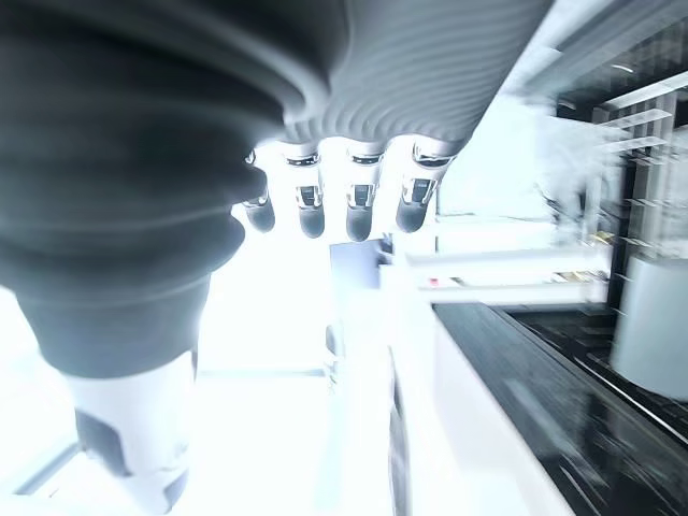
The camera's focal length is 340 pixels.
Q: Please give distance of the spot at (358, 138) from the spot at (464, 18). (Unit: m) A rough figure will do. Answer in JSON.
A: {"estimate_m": 0.04}
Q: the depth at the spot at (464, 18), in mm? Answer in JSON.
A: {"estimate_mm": 63}
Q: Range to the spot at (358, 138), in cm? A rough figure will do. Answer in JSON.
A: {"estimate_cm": 10}
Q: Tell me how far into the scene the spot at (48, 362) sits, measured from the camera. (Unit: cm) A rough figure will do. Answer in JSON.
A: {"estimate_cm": 7}
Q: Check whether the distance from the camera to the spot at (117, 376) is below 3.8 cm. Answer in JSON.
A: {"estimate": false}
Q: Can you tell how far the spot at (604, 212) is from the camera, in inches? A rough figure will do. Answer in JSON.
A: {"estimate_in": 17}
